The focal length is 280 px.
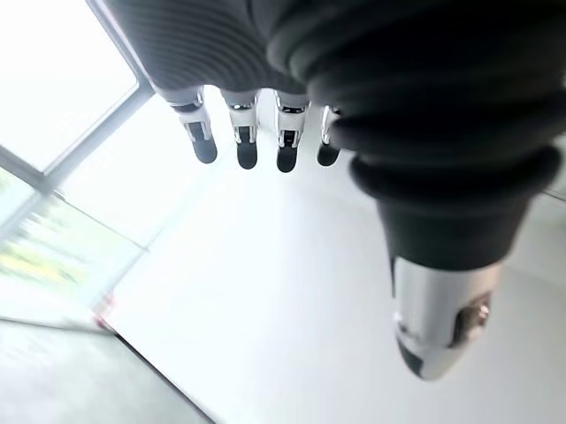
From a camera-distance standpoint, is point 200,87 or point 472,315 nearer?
point 472,315

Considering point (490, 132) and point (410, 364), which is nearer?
point (490, 132)

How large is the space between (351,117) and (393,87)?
0.01m

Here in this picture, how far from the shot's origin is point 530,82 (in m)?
0.04

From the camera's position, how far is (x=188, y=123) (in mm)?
123

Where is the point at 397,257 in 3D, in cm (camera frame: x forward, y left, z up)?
(7.0, -2.7, -0.8)

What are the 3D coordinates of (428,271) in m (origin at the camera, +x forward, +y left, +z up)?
(0.066, -0.033, -0.011)

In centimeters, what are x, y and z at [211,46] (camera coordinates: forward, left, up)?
(7.1, 2.0, 4.7)

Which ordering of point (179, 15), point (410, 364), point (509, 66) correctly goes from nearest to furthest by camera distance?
1. point (509, 66)
2. point (179, 15)
3. point (410, 364)

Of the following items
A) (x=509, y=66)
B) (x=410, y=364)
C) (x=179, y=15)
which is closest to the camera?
(x=509, y=66)

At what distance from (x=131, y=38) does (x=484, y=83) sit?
0.08 m

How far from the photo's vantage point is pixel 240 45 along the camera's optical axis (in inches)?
2.78

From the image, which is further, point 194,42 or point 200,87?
point 200,87

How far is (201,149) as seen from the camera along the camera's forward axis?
6.05 inches

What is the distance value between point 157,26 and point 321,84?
4.8 cm

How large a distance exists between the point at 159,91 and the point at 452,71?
0.09 meters

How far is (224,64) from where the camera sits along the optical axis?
0.252 ft

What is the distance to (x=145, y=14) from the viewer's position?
65 mm

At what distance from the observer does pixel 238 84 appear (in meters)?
0.08

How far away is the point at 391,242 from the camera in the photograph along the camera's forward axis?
0.07 metres

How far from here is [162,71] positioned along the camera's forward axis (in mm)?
81
